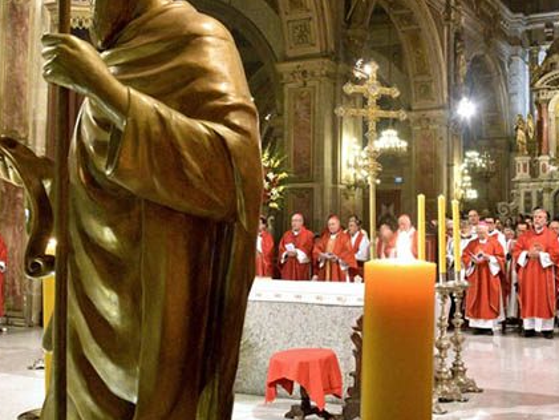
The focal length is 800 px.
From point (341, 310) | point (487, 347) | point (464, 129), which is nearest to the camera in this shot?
point (341, 310)

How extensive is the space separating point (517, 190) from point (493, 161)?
4.10 feet

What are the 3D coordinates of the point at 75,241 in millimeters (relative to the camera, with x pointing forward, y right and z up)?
(1792, -453, -68)

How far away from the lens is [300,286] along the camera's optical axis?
278 inches

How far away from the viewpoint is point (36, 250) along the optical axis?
185 cm

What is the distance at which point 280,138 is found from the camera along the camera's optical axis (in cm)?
2097

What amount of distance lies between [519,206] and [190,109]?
23.8 meters

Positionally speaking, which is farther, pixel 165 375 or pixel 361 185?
pixel 361 185

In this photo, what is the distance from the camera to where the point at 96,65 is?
155 cm

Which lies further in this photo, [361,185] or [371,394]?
[361,185]

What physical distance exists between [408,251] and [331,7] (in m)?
13.4

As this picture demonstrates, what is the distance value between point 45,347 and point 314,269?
11.1 m

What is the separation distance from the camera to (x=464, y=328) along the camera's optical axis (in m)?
12.4

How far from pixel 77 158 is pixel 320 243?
11.2 m

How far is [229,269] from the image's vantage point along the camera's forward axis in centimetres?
178

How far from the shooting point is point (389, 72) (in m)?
21.9

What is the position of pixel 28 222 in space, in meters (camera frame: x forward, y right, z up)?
(1.87, -0.58, -0.03)

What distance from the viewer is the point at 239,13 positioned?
17386mm

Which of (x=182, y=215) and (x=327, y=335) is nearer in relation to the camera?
(x=182, y=215)

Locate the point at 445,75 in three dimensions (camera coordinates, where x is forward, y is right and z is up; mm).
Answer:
(19836, 4206, 3412)

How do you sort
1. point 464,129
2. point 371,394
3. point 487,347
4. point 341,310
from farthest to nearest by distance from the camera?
point 464,129 → point 487,347 → point 341,310 → point 371,394

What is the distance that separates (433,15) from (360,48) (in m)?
5.01

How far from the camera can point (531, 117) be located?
24354 mm
